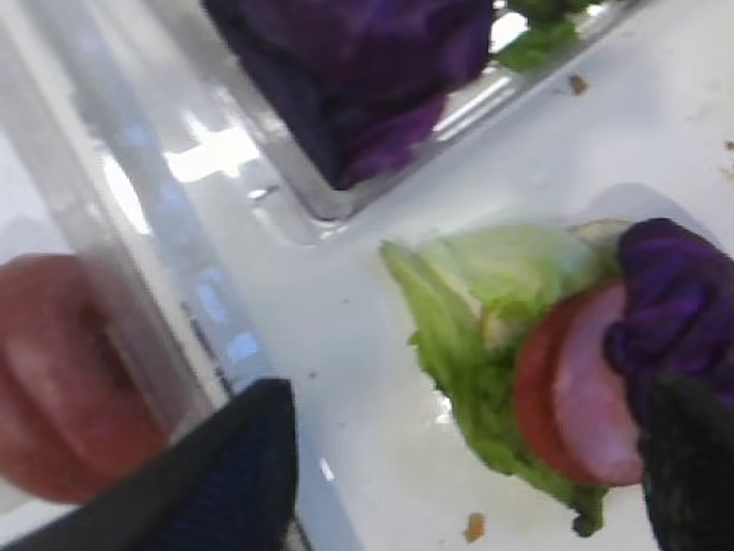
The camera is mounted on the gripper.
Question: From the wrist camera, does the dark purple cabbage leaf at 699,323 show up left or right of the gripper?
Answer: Right

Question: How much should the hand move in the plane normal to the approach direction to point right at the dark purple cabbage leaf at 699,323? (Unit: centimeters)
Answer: Right: 6.8 cm, down: 2.3 cm

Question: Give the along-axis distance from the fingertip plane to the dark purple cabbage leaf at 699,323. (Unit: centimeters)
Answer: 8.4 cm

